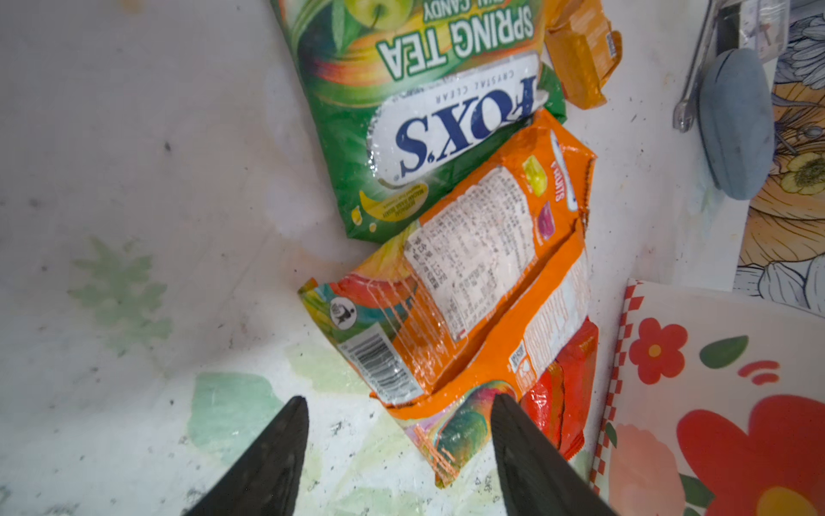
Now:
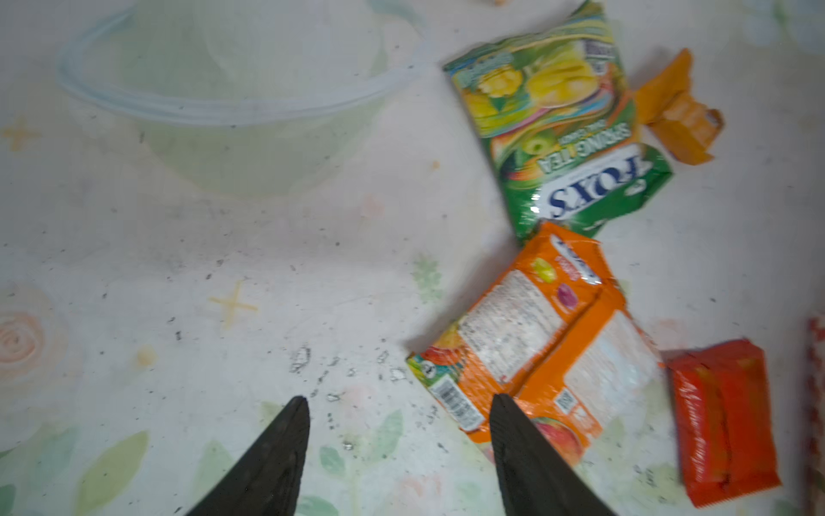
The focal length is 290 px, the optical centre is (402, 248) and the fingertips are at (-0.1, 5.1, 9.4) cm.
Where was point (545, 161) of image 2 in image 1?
[394, 51]
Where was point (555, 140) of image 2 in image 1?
[416, 5]
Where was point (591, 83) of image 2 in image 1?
out of view
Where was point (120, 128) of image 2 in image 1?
out of view
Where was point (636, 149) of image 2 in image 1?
[535, 66]
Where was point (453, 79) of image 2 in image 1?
out of view
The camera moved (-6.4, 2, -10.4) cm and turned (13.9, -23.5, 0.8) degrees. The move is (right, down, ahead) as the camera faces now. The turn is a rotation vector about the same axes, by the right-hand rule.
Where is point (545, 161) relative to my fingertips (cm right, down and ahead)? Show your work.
In image 1: (394, 51)
Lens distortion: small
Without the rotation = (394, 51) rotated by (-13.9, 23.5, -0.8) degrees = (510, 131)
Disparity in x = 510 - 545 = -35 px
Pixels from centre = 510 - 402 = 108 px
Depth = (focal length * move right - pixels from centre * move ahead) / disparity = (290 * (-6.4) - 108 * (-10.4)) / (-35) = (-1856 - (-1123.2)) / (-35) = -732.8 / (-35) = 20.9 cm
Right of the camera: about 10.4 cm
Down from the camera: about -5.8 cm
From the fingertips = (right, down, depth) - fingertips = (10.4, -5.8, 20.9) - (-0.1, 5.1, 9.4) = (10.5, -10.9, 11.5) cm
Would the fingertips close on that exact spot? no
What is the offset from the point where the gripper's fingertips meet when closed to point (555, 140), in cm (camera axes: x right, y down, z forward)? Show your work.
In image 1: (416, 5)
Lens distortion: small
Without the rotation = (416, 5) rotated by (-13.9, 23.5, -0.8) degrees = (530, 89)
Disparity in y = 89 - 140 = -51 px
Pixels from centre = 89 - 248 = -159 px
Depth = (focal length * move down - pixels from centre * move ahead) / disparity = (290 * 2 - (-159) * (-10.4)) / (-51) = (580 - 1653.6) / (-51) = -1073.6 / (-51) = 21.1 cm
Right of the camera: about 11.3 cm
Down from the camera: about -7.3 cm
From the fingertips = (right, down, depth) - fingertips = (11.3, -7.3, 21.1) - (-0.1, 5.1, 9.4) = (11.4, -12.4, 11.7) cm
Would the fingertips close on that exact spot? no
